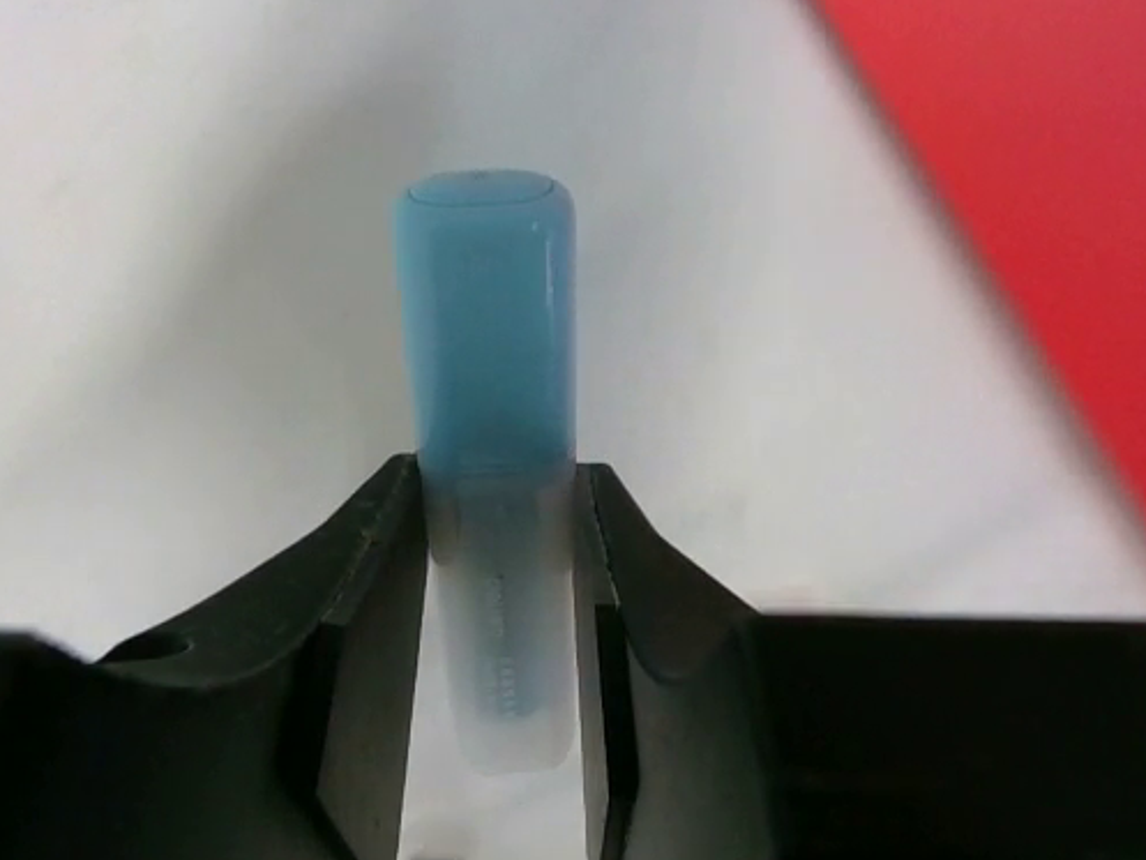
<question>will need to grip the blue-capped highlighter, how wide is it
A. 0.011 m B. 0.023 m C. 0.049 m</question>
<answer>B. 0.023 m</answer>
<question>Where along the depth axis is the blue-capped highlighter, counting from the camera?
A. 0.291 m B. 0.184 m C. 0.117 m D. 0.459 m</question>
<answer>C. 0.117 m</answer>
